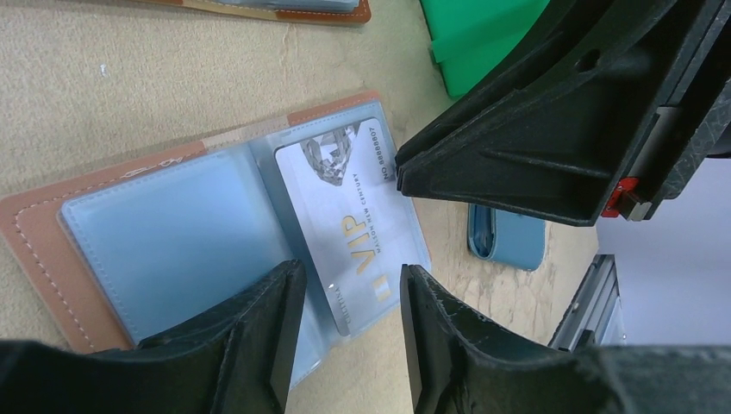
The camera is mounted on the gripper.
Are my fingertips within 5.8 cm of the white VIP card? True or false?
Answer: true
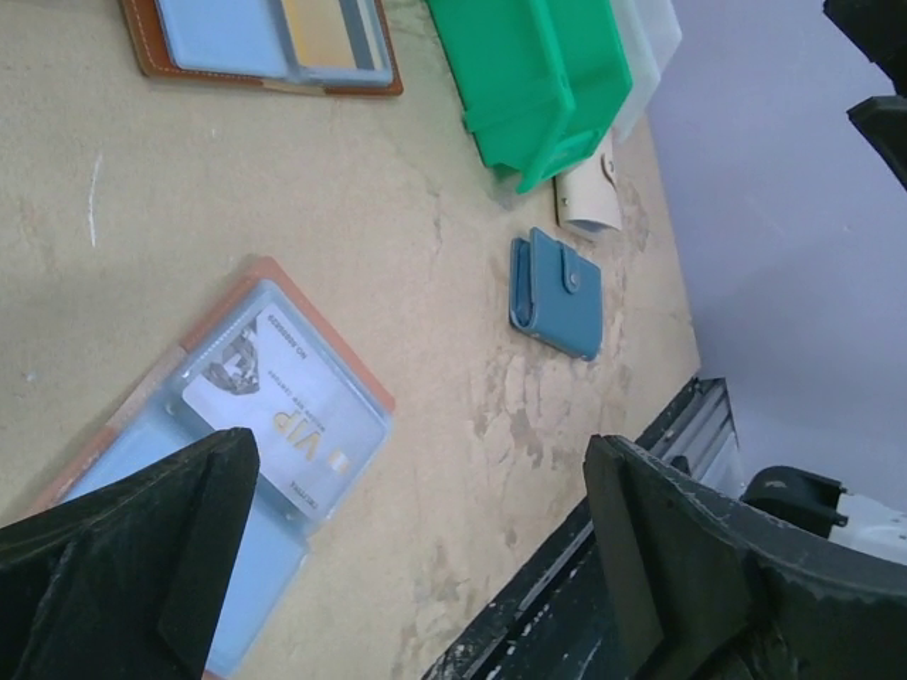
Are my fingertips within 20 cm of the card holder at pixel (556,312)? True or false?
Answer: false
